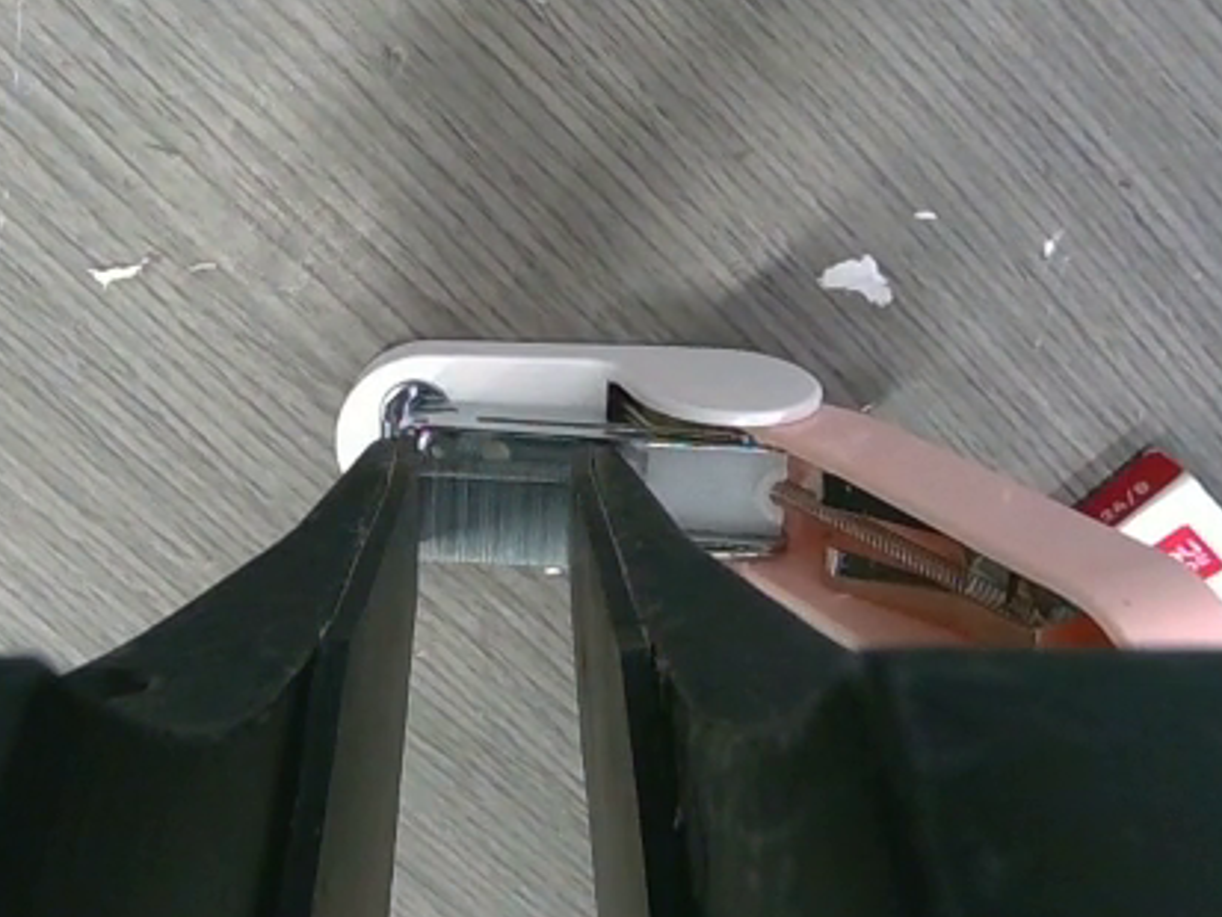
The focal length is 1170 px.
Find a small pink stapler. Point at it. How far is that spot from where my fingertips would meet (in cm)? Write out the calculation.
Where the fingertips would meet: pixel (493, 469), depth ≈ 14.9 cm
Small pink stapler: pixel (871, 530), depth ≈ 14.0 cm
Forward = object depth - fingertip depth = 14.0 - 14.9 = -0.9 cm
Right of the fingertips ≈ 4.6 cm
Down from the fingertips ≈ 0.6 cm
Total distance = √(forward² + right² + down²) = √((-0.9)² + 4.6² + 0.6²) = 4.7 cm
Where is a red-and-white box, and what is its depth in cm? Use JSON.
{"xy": [1155, 501], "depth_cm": 16.3}
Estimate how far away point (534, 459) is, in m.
0.160
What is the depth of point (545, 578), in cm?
18.0
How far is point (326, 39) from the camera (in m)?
0.157
